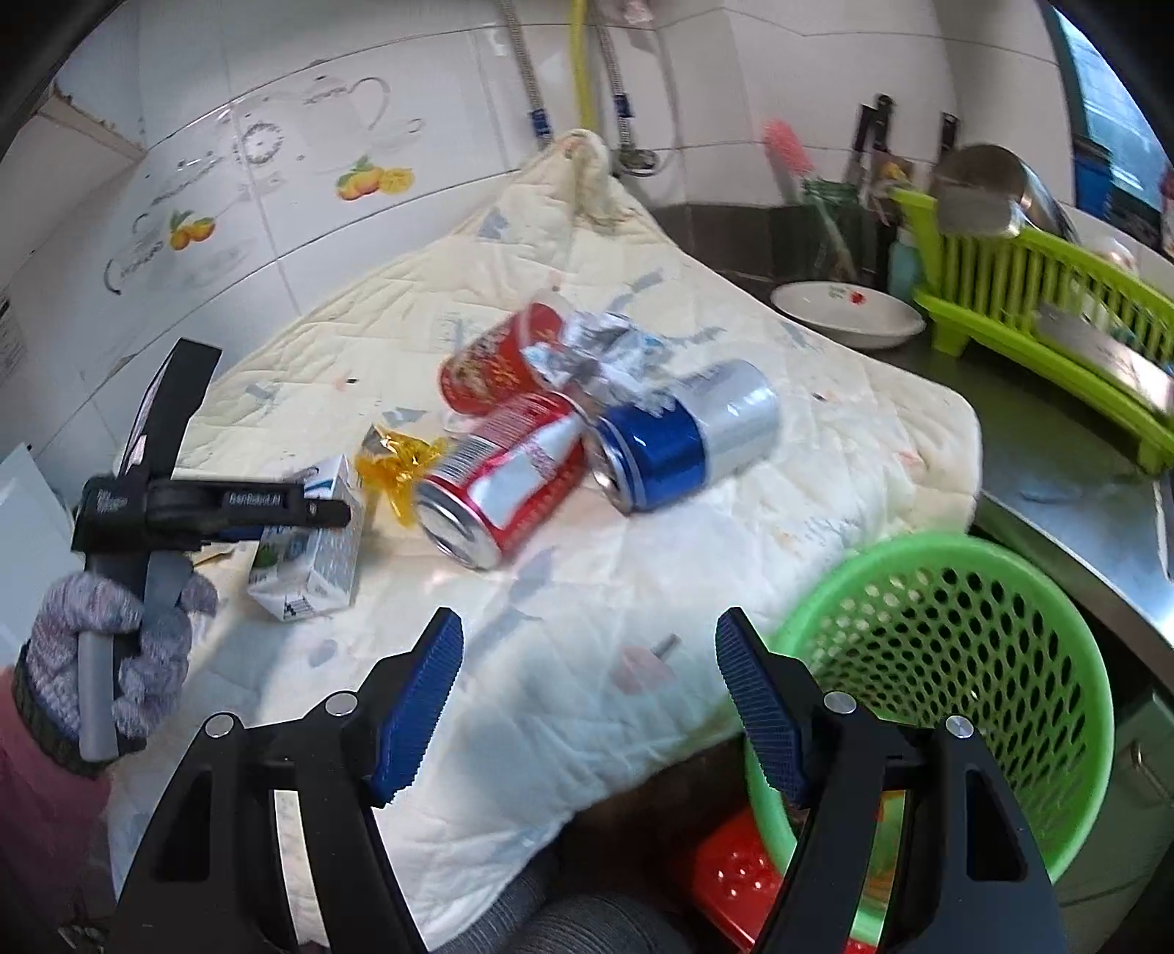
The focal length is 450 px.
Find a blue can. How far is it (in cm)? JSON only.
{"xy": [654, 452], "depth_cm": 23.6}
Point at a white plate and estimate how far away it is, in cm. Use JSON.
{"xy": [866, 319], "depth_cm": 43.3}
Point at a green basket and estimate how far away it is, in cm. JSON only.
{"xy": [931, 627], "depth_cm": 27.4}
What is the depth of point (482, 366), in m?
0.327
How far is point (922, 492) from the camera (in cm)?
24.9
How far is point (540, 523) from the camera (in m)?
0.274
